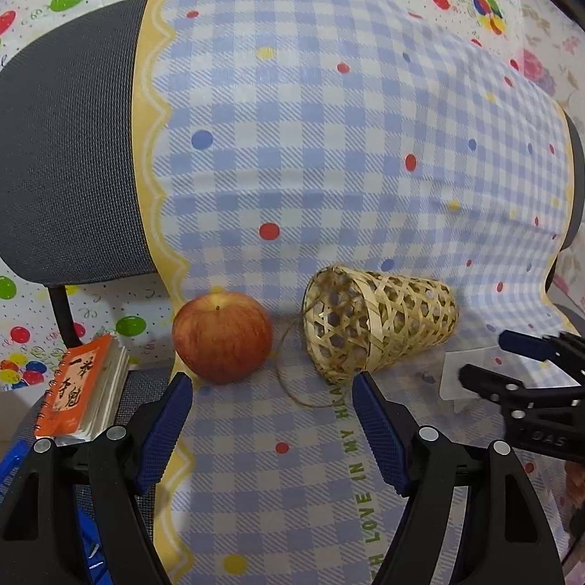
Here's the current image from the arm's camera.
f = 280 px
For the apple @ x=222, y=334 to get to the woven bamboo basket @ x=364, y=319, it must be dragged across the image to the right.
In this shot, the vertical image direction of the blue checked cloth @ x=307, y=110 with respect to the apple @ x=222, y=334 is up.
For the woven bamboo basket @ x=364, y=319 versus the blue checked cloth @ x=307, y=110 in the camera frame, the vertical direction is down.
